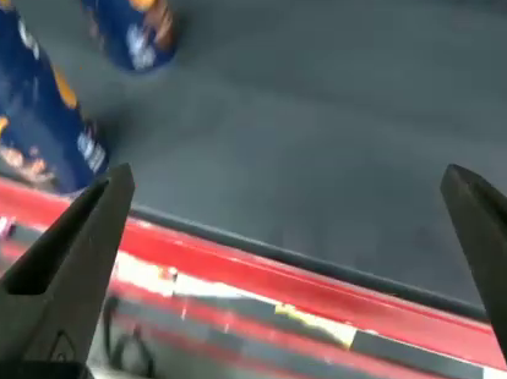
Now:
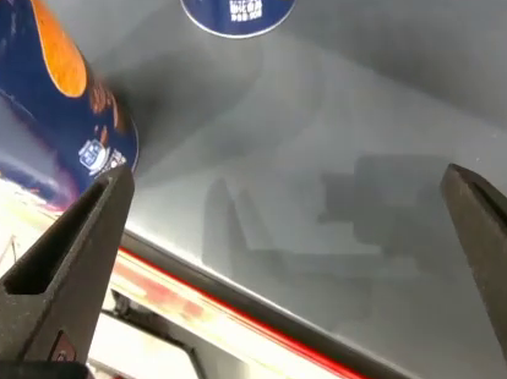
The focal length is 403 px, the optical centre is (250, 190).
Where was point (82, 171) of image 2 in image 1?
[79, 157]
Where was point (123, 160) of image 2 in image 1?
[101, 155]
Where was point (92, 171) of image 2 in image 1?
[83, 157]
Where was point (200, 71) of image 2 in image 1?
[145, 105]
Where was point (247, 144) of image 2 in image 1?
[177, 140]
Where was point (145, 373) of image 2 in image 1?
out of view
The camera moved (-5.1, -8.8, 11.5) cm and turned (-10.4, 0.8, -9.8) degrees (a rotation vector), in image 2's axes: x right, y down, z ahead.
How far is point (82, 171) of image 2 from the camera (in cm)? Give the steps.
Same point in image 1: (79, 157)
Lens distortion: small
Without the rotation = (79, 157) rotated by (10.4, -0.8, 9.8) degrees = (80, 50)
Disparity in y = 50 − 171 = -121 px
Pixels from centre = 50 − 190 = -140 px
Depth = (focal length × move down − pixels from centre × move ahead) / disparity = (403 × (-8.8) − (-140) × 11.5) / (-121) = (-3546.4 − (-1610)) / (-121) = -1936.4 / (-121) = 16.0 cm
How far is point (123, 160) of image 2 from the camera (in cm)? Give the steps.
Same point in image 1: (101, 155)
Lens distortion: small
Without the rotation = (101, 155) rotated by (10.4, -0.8, 9.8) degrees = (104, 52)
Disparity in y = 52 − 160 = -108 px
Pixels from centre = 52 − 190 = -138 px
Depth = (focal length × move down − pixels from centre × move ahead) / disparity = (403 × (-8.8) − (-138) × 11.5) / (-108) = (-3546.4 − (-1587)) / (-108) = -1959.4 / (-108) = 18.1 cm
